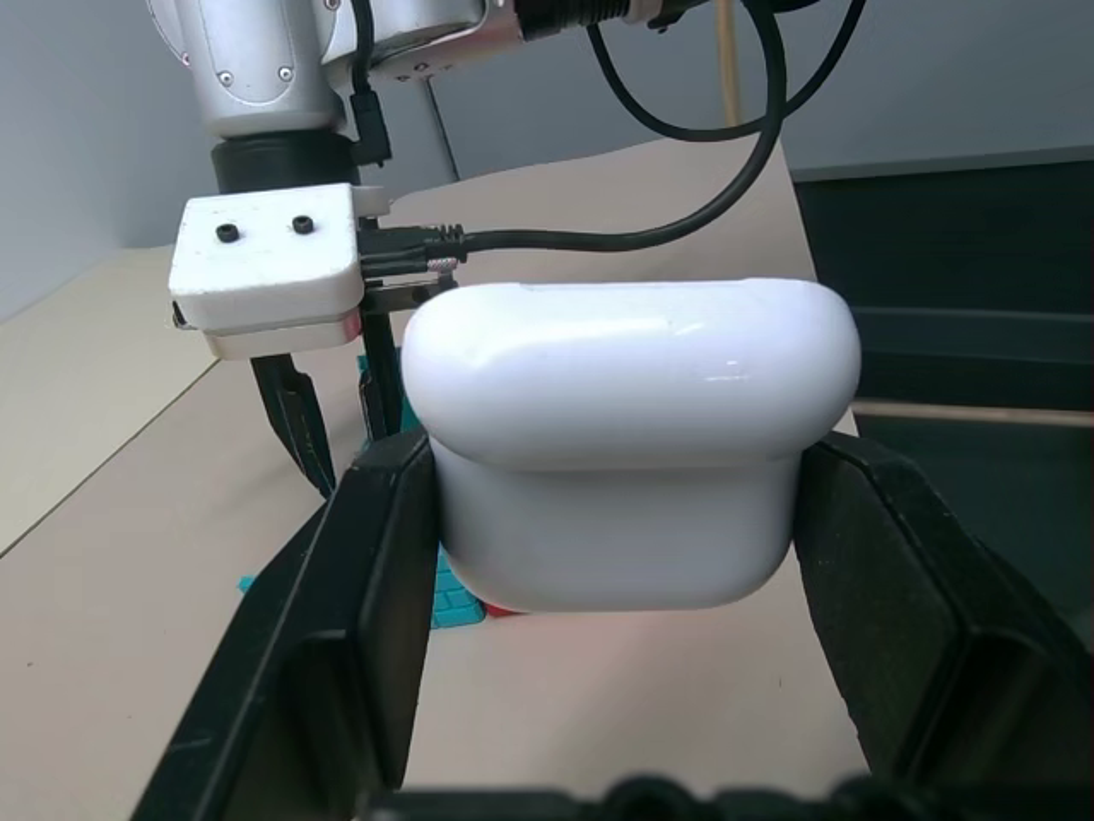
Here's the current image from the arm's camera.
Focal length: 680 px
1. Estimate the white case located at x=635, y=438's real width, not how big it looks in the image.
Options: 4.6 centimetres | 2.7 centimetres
4.6 centimetres
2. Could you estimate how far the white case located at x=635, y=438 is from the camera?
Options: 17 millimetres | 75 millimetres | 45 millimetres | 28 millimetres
75 millimetres
